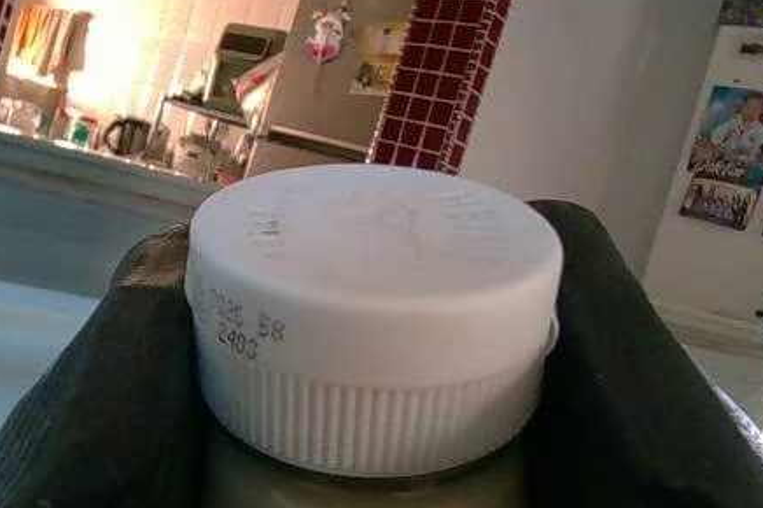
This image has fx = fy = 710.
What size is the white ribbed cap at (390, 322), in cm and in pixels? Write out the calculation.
Physical size ≈ 3.3 cm
Opposite edges: (191, 306), (551, 336)
Apparent size = sqrt((551 - 191)^2 + (336 - 306)^2) = 361 px
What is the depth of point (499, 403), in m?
0.06
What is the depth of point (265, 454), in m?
0.07
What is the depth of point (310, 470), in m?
0.06
